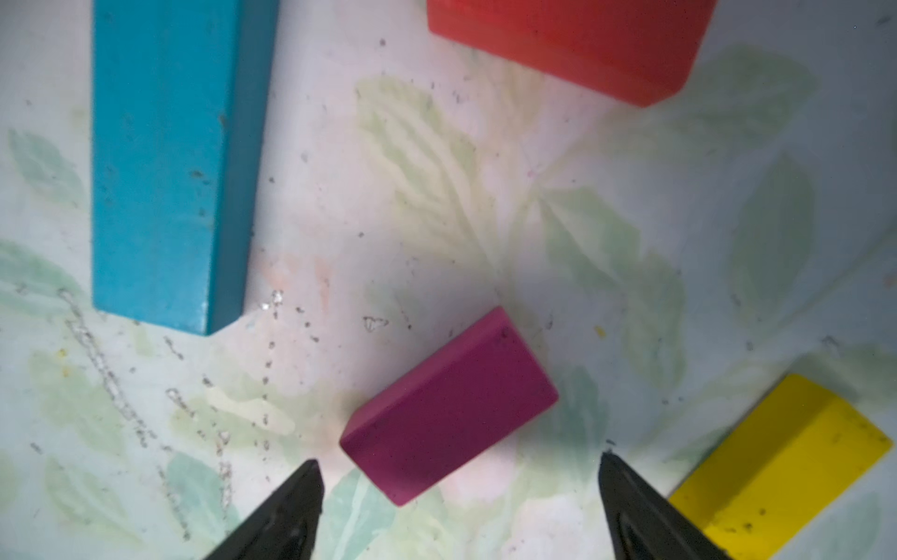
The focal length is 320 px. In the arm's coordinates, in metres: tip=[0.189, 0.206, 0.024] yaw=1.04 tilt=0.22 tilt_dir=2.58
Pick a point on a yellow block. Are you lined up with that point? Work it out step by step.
Yellow block: at (805, 444)
Spot straight below the gripper: (451, 466)
Offset right in the picture ≈ 0.109 m
Offset up in the picture ≈ 0.005 m
Picture right, in the arm's axes = (cos(yaw), sin(yaw)) = (cos(1.04), sin(1.04)) = (0.506, 0.862)
Picture up, in the arm's axes = (-sin(yaw), cos(yaw)) = (-0.862, 0.506)
Move = offset right × picture right + offset up × picture up = 0.109 × (0.506, 0.862) + 0.005 × (-0.862, 0.506) = (0.051, 0.096) m
New position = tip + move = (0.189, 0.206) + (0.051, 0.096) = (0.240, 0.302) m
Distance to move = √(0.051² + 0.096²) = 0.109 m
Lined up (within 0.02 m)? 0.109 ≥ 0.02, so no
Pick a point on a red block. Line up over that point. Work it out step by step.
Red block: at (478, 389)
Spot straight below the gripper: (451, 466)
Offset right in the picture ≈ 0.007 m
Offset up in the picture ≈ 0.025 m
Picture right, in the arm's axes = (cos(yaw), sin(yaw)) = (cos(1.04), sin(1.04)) = (0.506, 0.862)
Picture up, in the arm's axes = (-sin(yaw), cos(yaw)) = (-0.862, 0.506)
Move = offset right × picture right + offset up × picture up = 0.007 × (0.506, 0.862) + 0.025 × (-0.862, 0.506) = (-0.018, 0.019) m
New position = tip + move = (0.189, 0.206) + (-0.018, 0.019) = (0.171, 0.225) m
Distance to move = √((-0.018)² + 0.019²) = 0.026 m
Already lined up (within 0.02 m)? 0.026 ≥ 0.02, so no
